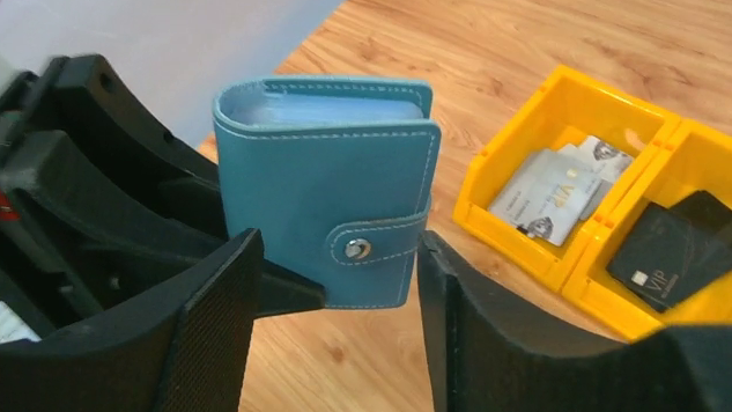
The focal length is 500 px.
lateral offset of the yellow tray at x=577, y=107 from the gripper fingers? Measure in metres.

0.224 m right, approximately.

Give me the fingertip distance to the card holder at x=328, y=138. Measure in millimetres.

Approximately 32 mm.

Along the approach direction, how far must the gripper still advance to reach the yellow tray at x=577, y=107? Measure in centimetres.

Still 29.7 cm.

